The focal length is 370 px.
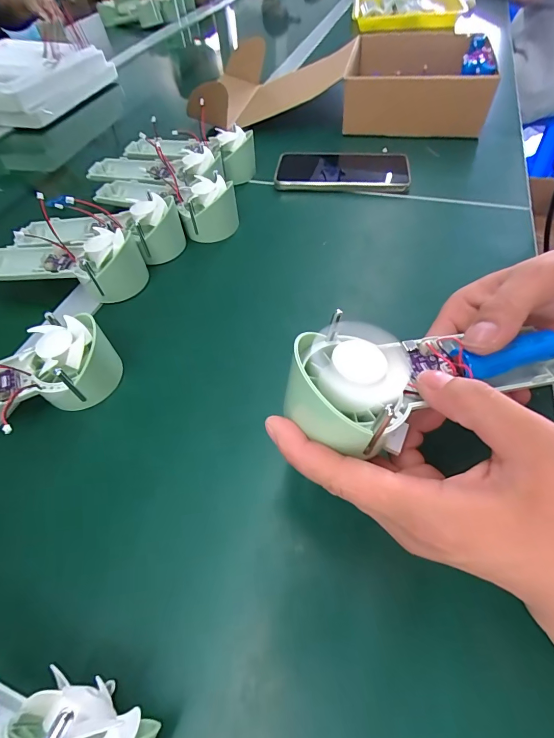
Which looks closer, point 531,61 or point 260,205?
point 260,205

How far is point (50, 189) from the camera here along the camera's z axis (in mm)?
563

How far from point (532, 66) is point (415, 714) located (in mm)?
1619

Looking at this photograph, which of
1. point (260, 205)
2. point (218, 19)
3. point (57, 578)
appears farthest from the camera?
point (218, 19)

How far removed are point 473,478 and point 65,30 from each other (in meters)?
1.29

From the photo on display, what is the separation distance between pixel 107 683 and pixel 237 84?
87.9 centimetres

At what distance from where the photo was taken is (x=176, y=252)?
393 millimetres

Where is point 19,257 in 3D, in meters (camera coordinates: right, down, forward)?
(-0.265, -0.115, 0.381)

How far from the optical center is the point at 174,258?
1.288 feet

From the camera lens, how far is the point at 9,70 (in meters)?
0.65

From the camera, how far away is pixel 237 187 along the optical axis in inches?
18.68

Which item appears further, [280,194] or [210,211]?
[280,194]

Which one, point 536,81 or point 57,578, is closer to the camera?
point 57,578

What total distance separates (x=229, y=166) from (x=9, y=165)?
0.52m

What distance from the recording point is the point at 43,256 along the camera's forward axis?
0.38 metres

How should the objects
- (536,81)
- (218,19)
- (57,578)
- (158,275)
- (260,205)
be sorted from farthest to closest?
(218,19) > (536,81) > (260,205) > (158,275) > (57,578)

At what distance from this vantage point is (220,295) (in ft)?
1.22

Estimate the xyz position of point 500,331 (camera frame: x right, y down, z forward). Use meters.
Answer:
(0.116, -0.019, 0.192)

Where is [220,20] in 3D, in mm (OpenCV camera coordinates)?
(-210, -1299, 1378)

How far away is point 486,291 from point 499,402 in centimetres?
10.7

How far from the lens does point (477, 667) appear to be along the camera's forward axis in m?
0.20

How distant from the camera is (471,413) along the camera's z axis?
16.1 centimetres
